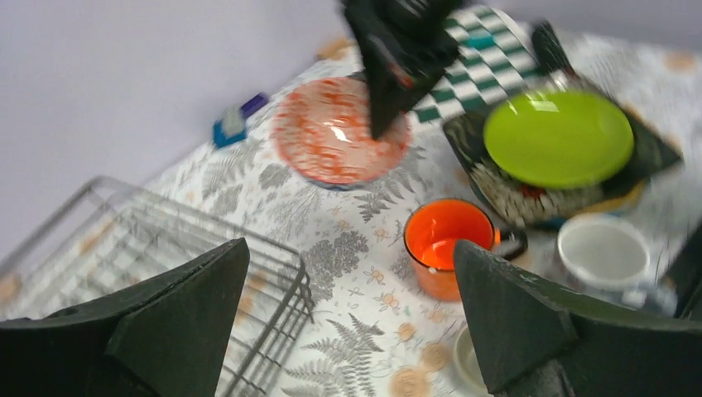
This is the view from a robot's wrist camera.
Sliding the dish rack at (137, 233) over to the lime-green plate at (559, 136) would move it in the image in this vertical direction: up.
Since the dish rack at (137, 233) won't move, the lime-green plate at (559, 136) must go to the left in the image to meet it.
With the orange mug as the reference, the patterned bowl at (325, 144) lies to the left in the picture.
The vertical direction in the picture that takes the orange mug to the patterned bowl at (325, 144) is up.
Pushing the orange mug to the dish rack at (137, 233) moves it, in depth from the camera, farther
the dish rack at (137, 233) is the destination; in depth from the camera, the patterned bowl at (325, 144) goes farther
